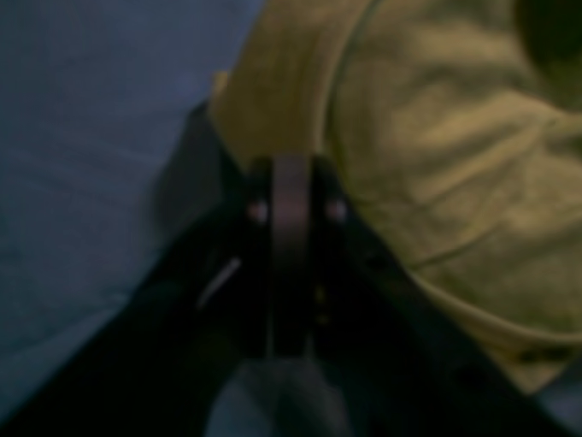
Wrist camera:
Estimate the camera's range to the surface at [42, 156]. Tell me briefly. The depth is 0.20 metres.
Estimate the camera's range to the surface at [411, 144]. Tell me briefly. The depth is 0.16 metres.
Estimate the camera's range to the surface at [449, 121]. Tell me briefly. The depth is 0.17 metres.
Estimate the camera's range to the surface at [152, 261]. Tell me briefly. The depth is 0.20 metres.
